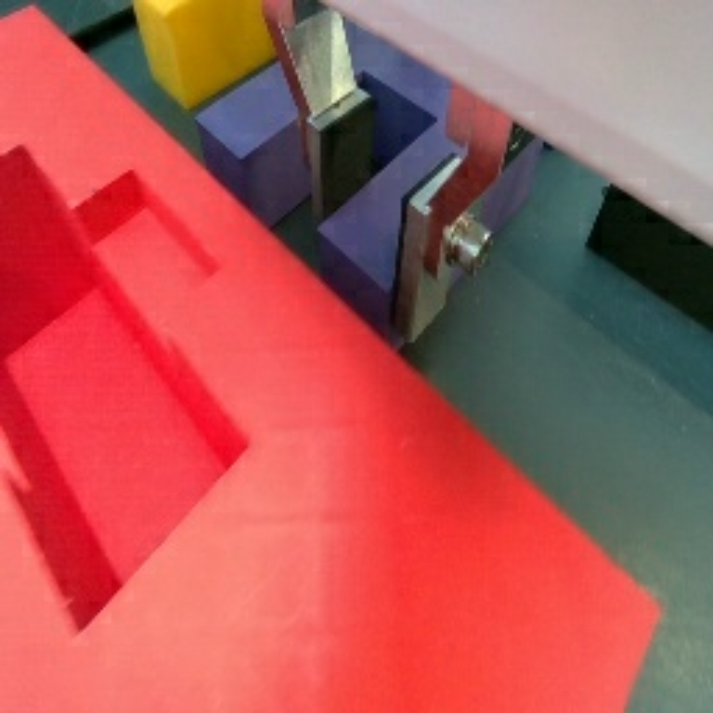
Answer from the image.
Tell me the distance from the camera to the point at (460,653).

In this image, the depth of the point at (460,653) is roughly 63 mm.

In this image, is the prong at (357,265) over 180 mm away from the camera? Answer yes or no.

No

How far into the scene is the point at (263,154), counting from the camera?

Seen from the camera, the point at (263,154) lies at a depth of 178 mm.

